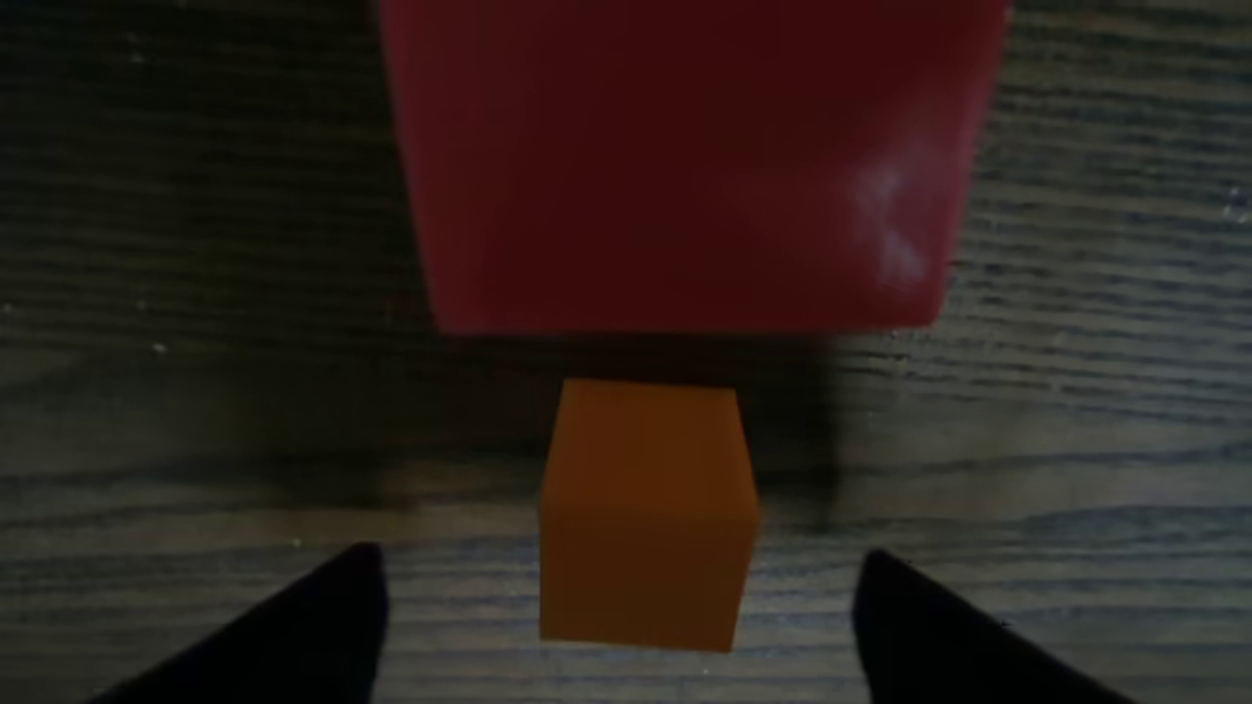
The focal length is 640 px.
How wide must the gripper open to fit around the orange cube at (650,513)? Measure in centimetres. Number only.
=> 2.5
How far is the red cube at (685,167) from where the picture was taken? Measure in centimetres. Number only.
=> 5.7
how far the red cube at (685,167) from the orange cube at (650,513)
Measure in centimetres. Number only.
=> 3.8
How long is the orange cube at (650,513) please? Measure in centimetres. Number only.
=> 3.5
